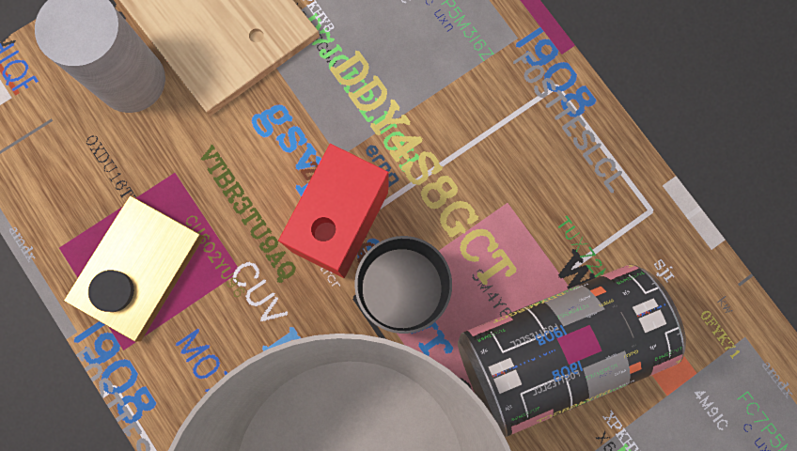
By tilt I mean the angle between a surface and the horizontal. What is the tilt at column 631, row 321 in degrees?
7 deg
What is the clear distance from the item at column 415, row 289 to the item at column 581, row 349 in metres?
0.017m
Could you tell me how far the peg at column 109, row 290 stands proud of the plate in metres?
0.006m
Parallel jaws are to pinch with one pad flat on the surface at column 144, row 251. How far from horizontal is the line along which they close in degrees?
90 deg
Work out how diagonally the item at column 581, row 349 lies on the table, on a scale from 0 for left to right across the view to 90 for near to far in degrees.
22 deg
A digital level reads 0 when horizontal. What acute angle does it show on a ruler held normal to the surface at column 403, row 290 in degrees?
90 deg
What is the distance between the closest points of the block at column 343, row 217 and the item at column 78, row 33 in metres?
0.133m
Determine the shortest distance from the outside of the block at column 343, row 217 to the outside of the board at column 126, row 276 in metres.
0.060m
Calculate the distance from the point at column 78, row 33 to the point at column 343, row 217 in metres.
0.184m
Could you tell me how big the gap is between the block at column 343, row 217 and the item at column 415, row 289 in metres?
0.008m
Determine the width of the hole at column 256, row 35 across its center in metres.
0.010m
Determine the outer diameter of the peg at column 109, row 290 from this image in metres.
0.027m
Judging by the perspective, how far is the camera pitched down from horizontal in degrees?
81 deg
